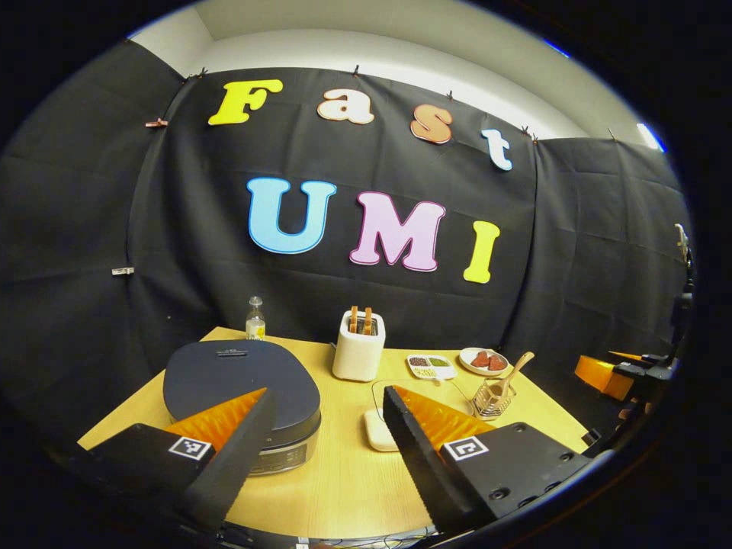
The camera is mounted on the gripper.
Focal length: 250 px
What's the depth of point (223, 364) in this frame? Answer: approx. 31.7 cm
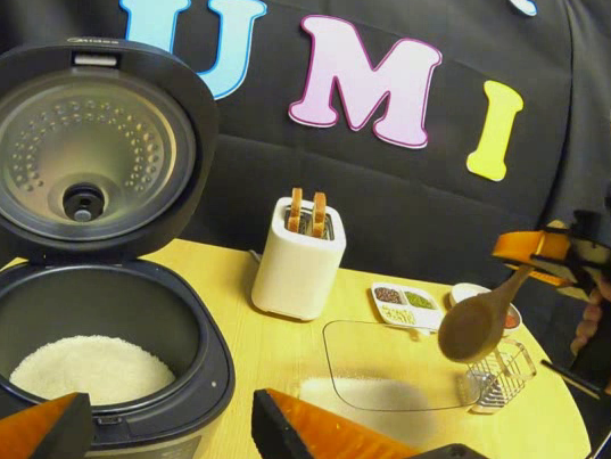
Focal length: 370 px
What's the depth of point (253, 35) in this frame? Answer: approx. 71.9 cm
